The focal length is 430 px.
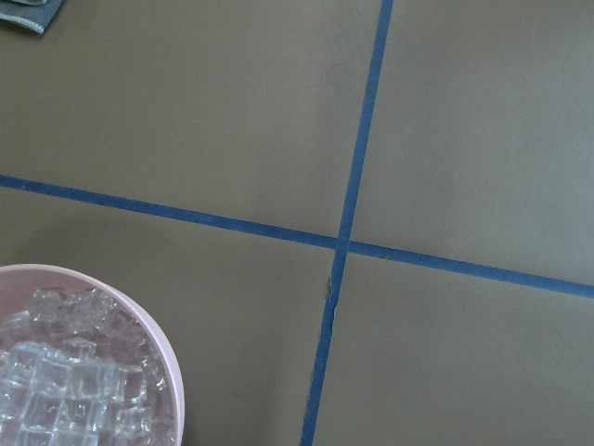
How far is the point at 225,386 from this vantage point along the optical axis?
35.6 cm

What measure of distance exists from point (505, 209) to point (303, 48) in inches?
9.04

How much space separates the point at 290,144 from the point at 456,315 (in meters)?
0.204

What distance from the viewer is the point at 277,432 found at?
35.0 centimetres

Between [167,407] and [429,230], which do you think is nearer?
[167,407]

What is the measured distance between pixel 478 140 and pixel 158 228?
0.291 metres

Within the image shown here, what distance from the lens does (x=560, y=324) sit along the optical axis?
35.5cm

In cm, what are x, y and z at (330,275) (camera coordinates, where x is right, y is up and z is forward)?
(2.8, -4.6, 36.6)

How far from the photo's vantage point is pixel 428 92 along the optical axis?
1.263ft

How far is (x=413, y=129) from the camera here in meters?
0.381

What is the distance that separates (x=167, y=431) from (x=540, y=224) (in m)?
0.340

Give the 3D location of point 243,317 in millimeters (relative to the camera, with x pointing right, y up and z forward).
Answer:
(-46, -81, 364)

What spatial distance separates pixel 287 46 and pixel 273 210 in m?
0.153

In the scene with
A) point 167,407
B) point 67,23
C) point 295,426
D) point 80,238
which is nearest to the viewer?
point 167,407

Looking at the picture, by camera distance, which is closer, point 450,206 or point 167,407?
point 167,407

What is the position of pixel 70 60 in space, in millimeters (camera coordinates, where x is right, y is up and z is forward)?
(-213, 150, 400)

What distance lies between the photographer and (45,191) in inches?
15.11

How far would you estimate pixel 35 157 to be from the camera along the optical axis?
0.389 m

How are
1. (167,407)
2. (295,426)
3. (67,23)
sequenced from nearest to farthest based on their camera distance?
(167,407), (295,426), (67,23)

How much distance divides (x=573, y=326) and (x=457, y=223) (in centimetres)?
12.6

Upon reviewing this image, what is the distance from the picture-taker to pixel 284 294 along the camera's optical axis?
1.198 feet

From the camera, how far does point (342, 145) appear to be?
38.1cm

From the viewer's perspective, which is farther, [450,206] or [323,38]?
[323,38]
